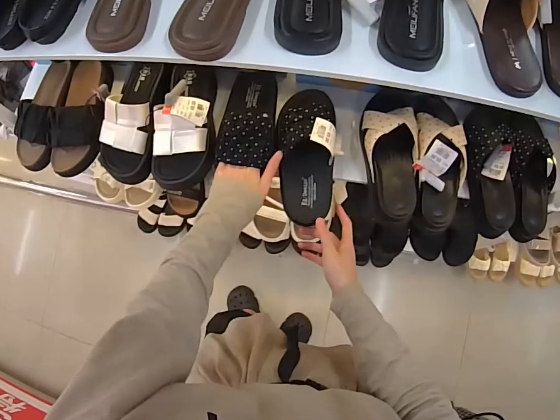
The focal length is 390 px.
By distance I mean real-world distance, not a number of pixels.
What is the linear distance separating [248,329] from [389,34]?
1.663ft

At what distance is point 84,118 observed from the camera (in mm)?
628

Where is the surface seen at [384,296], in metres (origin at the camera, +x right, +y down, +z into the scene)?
(0.439, 0.364, 1.556)

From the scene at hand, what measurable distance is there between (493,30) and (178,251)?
0.464m

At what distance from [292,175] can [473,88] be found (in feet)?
1.141

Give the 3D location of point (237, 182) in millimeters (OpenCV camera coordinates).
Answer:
(-64, -42, 579)

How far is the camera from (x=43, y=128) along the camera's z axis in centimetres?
62.4

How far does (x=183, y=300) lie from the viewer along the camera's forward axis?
1.494 ft

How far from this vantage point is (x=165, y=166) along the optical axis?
63.0 centimetres

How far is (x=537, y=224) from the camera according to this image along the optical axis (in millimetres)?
587

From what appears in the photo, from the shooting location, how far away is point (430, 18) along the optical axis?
13.23 inches

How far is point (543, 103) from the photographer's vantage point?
1.091ft

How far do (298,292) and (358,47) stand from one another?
1.167m

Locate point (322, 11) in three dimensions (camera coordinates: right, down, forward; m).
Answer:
(0.044, -0.190, 0.339)

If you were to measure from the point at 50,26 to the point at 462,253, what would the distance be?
975mm

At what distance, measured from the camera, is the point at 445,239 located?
2.938ft

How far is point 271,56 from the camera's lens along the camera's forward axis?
0.348m

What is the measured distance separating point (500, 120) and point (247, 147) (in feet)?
1.553
